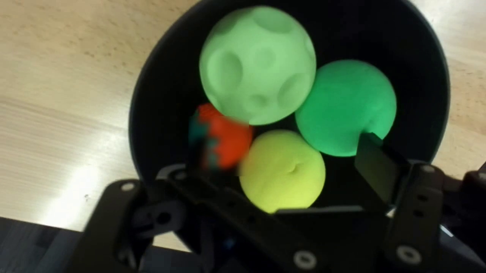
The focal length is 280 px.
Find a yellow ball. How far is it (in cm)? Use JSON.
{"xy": [283, 171], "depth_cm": 17.9}
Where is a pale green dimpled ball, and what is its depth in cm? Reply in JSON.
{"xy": [258, 64], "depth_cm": 13.8}
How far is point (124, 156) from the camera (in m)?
0.229
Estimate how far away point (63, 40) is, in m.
0.189
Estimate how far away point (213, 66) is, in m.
0.143
